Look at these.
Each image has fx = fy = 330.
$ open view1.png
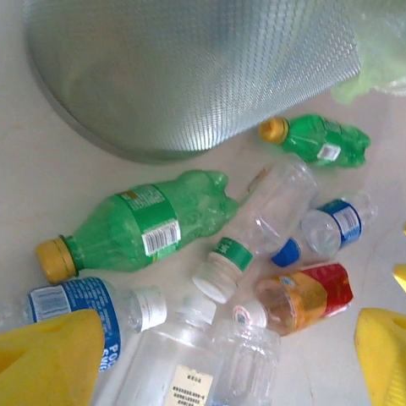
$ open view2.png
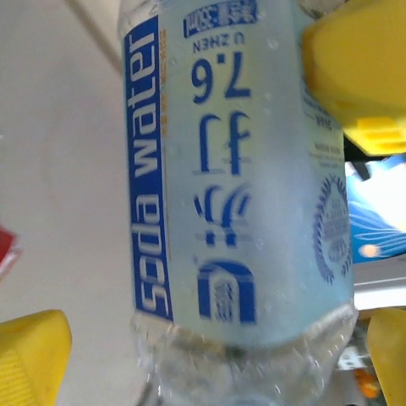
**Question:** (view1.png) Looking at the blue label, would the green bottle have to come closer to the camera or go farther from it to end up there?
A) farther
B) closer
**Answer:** A

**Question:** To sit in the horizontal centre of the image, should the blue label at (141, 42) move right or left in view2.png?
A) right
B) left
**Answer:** A

